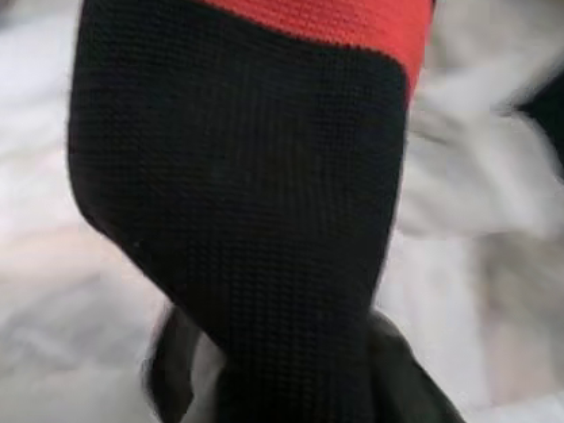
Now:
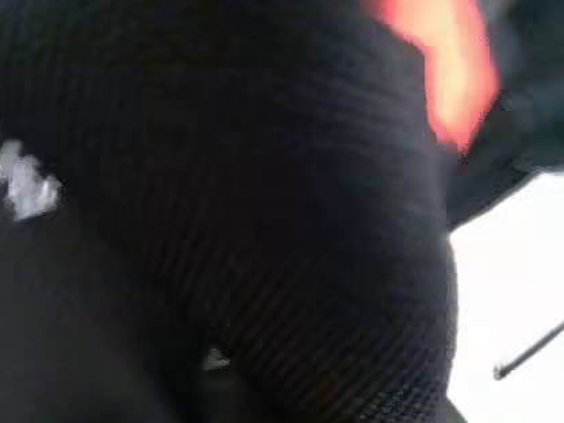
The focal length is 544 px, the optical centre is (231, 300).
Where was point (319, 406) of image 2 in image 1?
on the gripper
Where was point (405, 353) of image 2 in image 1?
on the gripper
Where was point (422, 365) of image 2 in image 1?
on the gripper
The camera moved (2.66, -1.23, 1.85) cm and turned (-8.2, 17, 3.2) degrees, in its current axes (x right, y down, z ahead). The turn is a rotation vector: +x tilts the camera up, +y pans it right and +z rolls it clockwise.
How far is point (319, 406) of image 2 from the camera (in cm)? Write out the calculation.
Match in image 1: it moves with the camera, so can't triangulate
Estimated depth ≈ 5.3 cm
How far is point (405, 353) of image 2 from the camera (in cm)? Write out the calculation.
Match in image 1: it moves with the camera, so can't triangulate
Estimated depth ≈ 5.2 cm
